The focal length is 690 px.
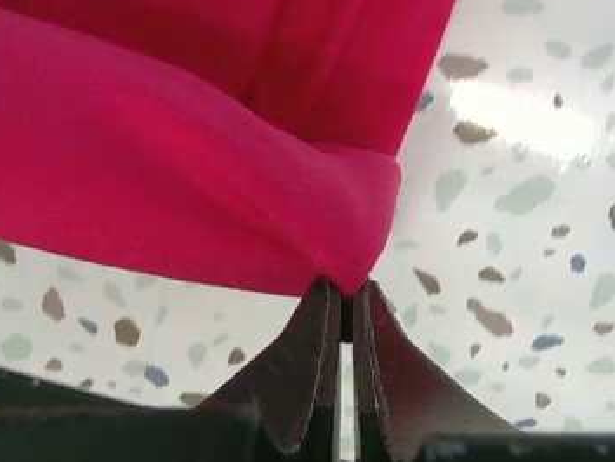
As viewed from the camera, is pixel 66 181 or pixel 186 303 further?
pixel 186 303

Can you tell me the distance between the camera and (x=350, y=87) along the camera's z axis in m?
0.28

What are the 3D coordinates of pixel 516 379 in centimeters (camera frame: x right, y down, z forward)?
(11.3, 8.0, 36.3)

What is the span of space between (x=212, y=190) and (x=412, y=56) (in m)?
0.15

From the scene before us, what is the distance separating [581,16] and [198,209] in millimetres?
197

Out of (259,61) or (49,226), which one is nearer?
(49,226)

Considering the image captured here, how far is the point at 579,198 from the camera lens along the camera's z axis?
307mm

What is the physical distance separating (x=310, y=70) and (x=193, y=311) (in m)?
0.15

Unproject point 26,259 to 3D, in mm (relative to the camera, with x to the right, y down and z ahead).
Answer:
(-143, 14, 359)

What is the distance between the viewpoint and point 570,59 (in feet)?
0.91

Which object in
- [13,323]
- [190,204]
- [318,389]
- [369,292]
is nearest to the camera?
[318,389]

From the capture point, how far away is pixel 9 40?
0.535 feet

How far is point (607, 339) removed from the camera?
34.4 cm

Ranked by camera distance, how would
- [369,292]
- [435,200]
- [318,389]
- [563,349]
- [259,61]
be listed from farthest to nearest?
[563,349] > [435,200] > [259,61] > [369,292] > [318,389]

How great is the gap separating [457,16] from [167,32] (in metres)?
0.12

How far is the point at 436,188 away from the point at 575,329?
0.11 metres

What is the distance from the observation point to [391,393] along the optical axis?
0.08m

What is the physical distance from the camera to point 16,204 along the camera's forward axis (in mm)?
151

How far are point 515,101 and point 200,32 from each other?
13.5 cm

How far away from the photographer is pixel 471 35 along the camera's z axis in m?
0.28

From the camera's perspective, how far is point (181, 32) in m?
0.27

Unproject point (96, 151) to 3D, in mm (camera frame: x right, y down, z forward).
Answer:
(-45, -17, 150)

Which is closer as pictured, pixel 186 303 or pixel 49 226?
pixel 49 226
